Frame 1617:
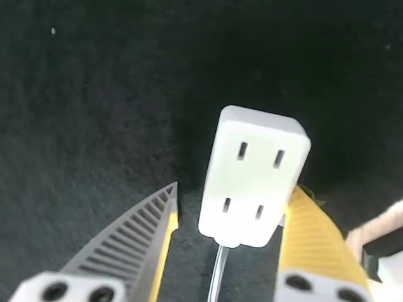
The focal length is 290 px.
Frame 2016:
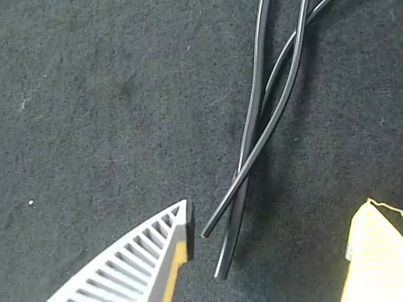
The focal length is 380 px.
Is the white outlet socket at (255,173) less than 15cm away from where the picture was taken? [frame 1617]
yes
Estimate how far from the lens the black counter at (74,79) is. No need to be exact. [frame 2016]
~19cm
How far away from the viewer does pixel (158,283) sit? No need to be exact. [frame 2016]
~9cm
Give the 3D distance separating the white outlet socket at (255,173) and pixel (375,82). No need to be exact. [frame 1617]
~6cm
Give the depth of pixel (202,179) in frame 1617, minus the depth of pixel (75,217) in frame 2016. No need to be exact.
-4cm
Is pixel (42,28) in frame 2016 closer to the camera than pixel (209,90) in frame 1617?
no
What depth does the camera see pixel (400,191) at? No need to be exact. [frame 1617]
~12cm
